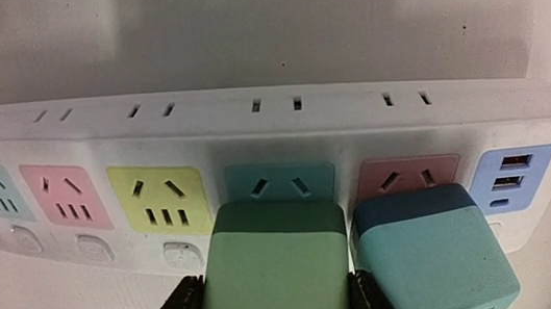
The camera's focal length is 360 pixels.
What's the camera's distance to the green plug seen at (278,266) (centimetres)? Roughly is fine. Reply in plain English. Its depth is about 9 cm.
Gripper vs the green plug seen at (278,266) in the camera picture: move up or move down to point straight at it? Reply in plain English. Shift up, then it points at the green plug seen at (278,266).
